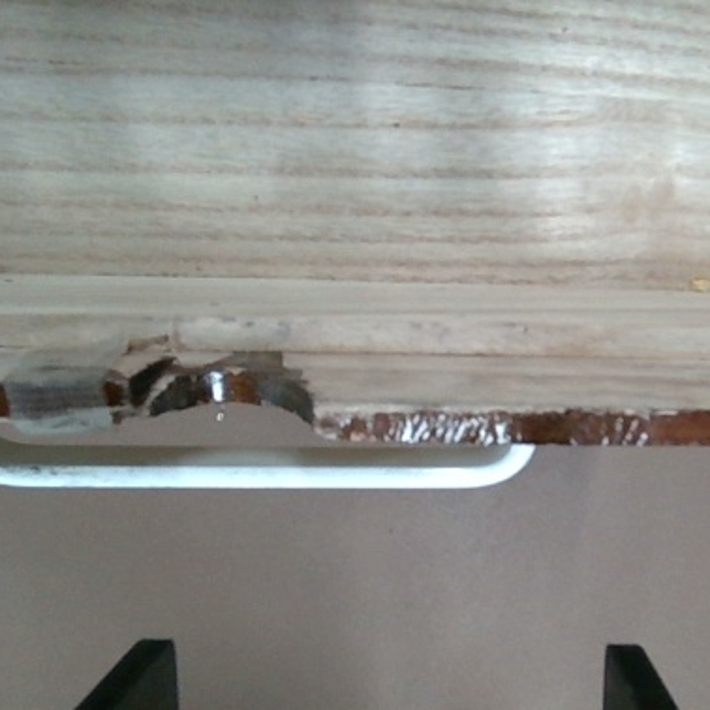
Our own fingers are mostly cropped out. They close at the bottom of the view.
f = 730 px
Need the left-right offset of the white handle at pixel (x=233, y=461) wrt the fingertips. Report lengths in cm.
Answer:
Something like 4.8 centimeters to the left.
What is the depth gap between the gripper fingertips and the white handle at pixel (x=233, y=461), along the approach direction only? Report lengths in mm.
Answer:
52 millimeters more.
